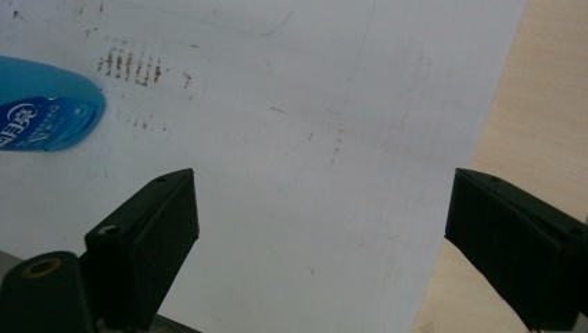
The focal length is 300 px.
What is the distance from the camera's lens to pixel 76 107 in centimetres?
28.0

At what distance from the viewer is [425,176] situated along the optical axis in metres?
0.27

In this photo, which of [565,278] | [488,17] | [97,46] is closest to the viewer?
[565,278]

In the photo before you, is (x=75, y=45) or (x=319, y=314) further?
(x=75, y=45)

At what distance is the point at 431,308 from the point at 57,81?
0.40 m

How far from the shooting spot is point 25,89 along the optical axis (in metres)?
0.23

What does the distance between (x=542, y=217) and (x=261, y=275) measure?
0.865 ft

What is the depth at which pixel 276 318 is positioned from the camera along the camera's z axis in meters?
0.30

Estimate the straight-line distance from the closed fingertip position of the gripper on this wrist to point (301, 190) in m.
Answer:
0.18

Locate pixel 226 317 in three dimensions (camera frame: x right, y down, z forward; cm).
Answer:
(-6.8, 15.3, 30.4)

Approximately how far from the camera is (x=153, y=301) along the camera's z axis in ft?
0.23

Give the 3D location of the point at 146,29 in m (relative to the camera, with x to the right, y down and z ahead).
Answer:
(-0.151, -0.139, 0.306)

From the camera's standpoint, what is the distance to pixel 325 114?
0.28 m

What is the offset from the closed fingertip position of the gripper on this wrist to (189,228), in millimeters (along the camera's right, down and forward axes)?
(-41, 13, -19)

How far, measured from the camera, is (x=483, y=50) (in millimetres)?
264

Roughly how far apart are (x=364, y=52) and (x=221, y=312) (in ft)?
0.95

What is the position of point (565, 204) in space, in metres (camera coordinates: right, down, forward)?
(0.248, 0.035, 0.273)

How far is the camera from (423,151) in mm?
274

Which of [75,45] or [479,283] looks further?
[75,45]

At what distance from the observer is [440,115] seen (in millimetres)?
271

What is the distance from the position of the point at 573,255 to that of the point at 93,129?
0.38 metres

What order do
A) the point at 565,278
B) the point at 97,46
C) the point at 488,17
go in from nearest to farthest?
the point at 565,278
the point at 488,17
the point at 97,46

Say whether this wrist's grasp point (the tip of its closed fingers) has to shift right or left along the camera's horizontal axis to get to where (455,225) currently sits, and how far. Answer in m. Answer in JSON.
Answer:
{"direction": "right", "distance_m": 0.043}

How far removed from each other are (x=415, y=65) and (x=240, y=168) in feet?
0.62

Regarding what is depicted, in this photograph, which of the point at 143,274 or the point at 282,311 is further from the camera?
the point at 282,311

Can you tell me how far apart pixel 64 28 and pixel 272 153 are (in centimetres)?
26.3

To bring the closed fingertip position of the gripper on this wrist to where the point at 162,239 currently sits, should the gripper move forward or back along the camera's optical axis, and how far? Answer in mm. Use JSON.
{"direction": "back", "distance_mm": 37}
